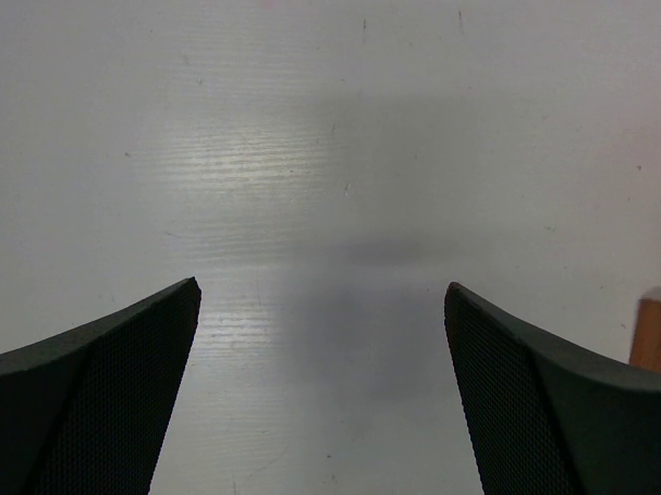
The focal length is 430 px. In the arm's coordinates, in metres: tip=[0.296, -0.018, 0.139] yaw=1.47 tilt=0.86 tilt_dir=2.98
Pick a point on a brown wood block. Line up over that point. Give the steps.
Brown wood block: at (658, 350)
Going straight down, the gripper lands at: (314, 257)
Offset right in the picture: about 0.249 m
Offset up in the picture: about -0.067 m
Picture right, in the arm's axes = (cos(yaw), sin(yaw)) = (cos(1.47), sin(1.47)) = (0.101, 0.995)
Picture up, in the arm's axes = (-sin(yaw), cos(yaw)) = (-0.995, 0.101)
Move = offset right * picture right + offset up * picture up = 0.249 * (0.101, 0.995) + (-0.067) * (-0.995, 0.101) = (0.092, 0.241) m
Target = tip + move = (0.296, -0.018) + (0.092, 0.241) = (0.388, 0.223) m
Length of the move = sqrt(0.092^2 + 0.241^2) = 0.258 m
Lined up before the move (within 0.02 m)? 0.258 >= 0.02, so no
